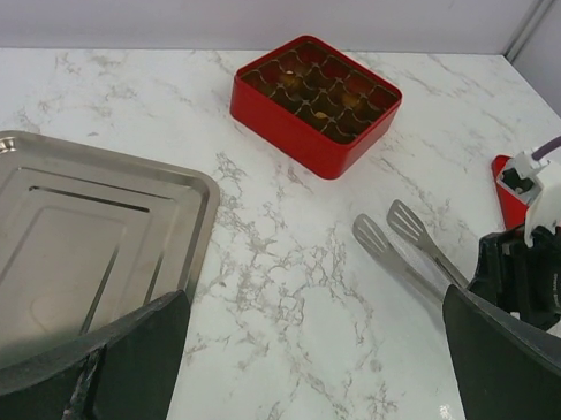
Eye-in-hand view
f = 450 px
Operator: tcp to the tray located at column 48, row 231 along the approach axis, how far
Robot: About 214 mm
